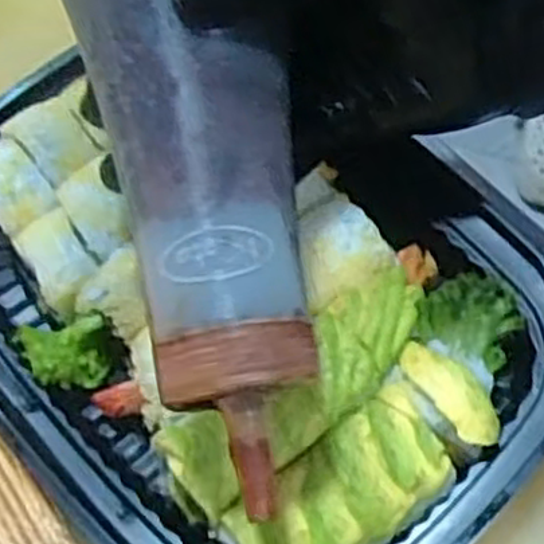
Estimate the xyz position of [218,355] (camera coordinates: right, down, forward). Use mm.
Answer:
(-13, 21, 235)

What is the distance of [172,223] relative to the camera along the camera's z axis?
242 mm

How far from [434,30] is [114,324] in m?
0.147

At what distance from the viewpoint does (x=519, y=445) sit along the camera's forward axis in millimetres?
302

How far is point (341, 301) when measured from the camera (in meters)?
0.321

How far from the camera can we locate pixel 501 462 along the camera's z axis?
301mm

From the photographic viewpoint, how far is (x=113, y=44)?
251mm

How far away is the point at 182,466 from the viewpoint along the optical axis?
0.293 metres

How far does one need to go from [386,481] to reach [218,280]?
0.317ft

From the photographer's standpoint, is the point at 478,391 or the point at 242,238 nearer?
the point at 242,238

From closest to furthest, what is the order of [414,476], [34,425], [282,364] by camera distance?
[282,364], [414,476], [34,425]

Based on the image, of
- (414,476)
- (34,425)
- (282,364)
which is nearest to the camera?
(282,364)

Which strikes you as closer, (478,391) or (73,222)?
(478,391)

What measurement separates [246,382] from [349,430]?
77mm

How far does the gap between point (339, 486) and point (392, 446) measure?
22 millimetres

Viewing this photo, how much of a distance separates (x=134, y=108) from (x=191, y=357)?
0.067 meters

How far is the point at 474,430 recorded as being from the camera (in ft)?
0.973

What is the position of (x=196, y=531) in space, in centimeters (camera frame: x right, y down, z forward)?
(-2.5, 8.6, 31.0)

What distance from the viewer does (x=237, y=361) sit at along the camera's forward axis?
9.21 inches

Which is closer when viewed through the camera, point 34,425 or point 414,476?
point 414,476

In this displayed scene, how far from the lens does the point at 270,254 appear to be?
24.3 cm

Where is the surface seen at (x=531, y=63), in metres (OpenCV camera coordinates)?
(0.084, -0.068, 0.296)

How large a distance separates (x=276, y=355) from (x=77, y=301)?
118 millimetres
